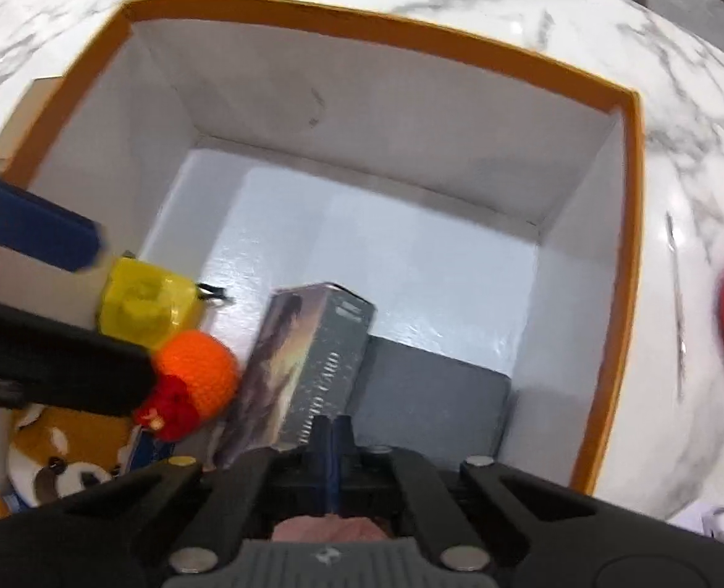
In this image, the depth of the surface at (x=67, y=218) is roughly 12.8 centimeters.
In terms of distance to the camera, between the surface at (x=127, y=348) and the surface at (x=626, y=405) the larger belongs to the surface at (x=626, y=405).
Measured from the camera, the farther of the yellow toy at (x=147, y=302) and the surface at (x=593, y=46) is the surface at (x=593, y=46).
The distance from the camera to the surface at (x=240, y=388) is 19.2 centimeters.
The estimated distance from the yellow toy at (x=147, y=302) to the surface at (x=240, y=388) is 6.6 centimeters.
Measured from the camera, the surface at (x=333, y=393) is 17.5 centimeters away.
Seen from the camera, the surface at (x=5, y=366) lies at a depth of 6.4 centimeters.
